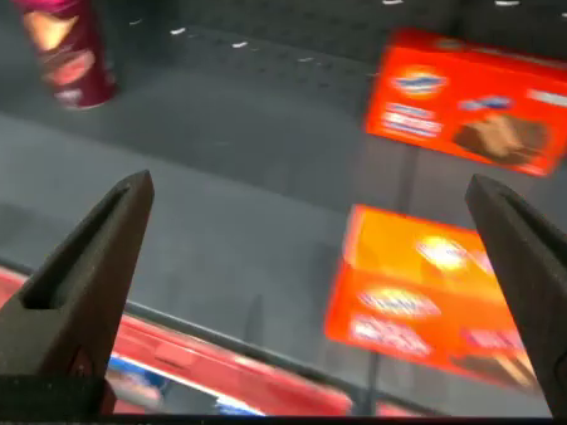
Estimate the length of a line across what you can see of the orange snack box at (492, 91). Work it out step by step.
Real size ~ 10.3 cm
Edge pixels: (476, 160), (503, 50)
Size in pixels = sqrt((503 - 476)**2 + (160 - 50)**2) = 113 px
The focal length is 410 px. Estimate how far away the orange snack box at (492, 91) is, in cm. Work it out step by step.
Distance from the camera = focal length * real size / size in pixels = 410 * 10.3 / 113 = 37.4 cm
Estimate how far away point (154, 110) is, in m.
0.417
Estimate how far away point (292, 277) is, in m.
0.313
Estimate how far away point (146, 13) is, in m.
0.497
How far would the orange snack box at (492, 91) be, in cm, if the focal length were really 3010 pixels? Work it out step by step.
Distance from the camera = focal length * real size / size in pixels = 3010 * 10.3 / 113 = 274.4 cm
